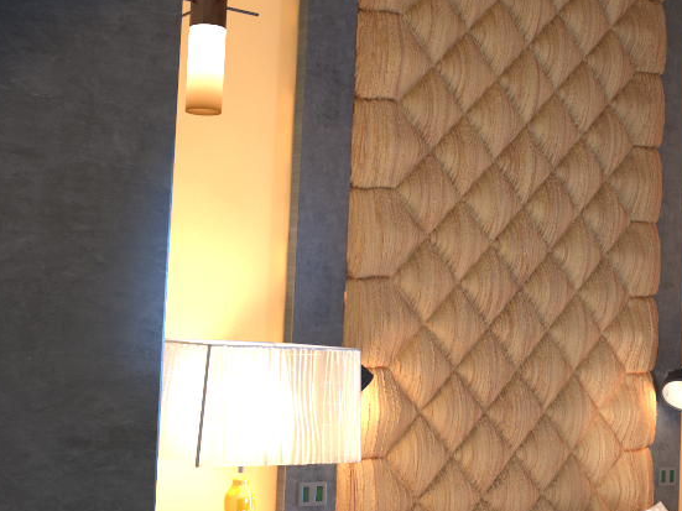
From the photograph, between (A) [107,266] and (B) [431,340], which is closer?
(A) [107,266]

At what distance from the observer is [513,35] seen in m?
3.96

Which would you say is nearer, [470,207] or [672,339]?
[470,207]

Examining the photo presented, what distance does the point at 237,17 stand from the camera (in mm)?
3386

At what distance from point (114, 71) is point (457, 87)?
86.2 inches

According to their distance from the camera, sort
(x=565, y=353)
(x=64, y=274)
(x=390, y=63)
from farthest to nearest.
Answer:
(x=565, y=353) → (x=390, y=63) → (x=64, y=274)

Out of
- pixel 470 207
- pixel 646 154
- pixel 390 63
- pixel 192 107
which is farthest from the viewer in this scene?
pixel 646 154

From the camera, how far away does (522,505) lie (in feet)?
12.9

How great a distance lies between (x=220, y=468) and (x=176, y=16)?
5.91 feet

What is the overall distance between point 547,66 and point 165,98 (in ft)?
8.25

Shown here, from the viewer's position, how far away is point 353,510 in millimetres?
3498

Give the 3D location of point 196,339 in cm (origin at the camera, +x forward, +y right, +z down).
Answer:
(308, -41, 24)

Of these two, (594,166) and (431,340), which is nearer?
(431,340)

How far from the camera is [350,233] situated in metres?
3.56

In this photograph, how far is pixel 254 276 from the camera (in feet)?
11.2

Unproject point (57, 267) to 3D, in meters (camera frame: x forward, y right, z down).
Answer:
(1.72, -0.45, 0.02)

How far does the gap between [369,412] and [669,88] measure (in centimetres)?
196

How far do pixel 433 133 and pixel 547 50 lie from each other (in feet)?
2.11

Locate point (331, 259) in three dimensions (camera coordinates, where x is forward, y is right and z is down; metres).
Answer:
(3.51, -0.03, 0.01)

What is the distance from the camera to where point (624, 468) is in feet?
14.0

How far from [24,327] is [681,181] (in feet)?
11.3

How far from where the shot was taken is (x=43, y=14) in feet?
5.62

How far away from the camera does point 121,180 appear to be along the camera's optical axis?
1.79 m
